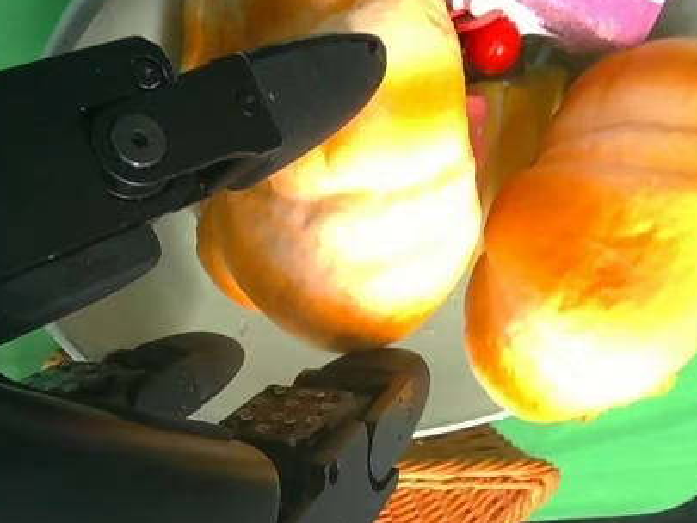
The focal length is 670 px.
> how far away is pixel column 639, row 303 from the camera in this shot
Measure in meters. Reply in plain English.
Pixel column 639, row 303 appears at a camera distance of 0.141 m.
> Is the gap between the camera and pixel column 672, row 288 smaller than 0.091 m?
no
